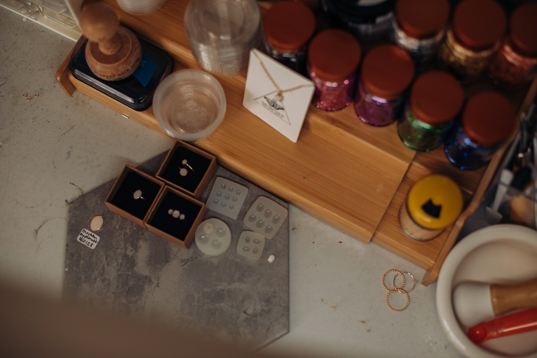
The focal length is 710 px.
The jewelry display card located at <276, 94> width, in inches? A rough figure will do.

~2 inches

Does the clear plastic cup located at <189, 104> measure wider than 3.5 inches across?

no

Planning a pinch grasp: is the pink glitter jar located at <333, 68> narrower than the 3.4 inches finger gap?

yes

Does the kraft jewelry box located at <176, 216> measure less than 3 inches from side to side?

yes

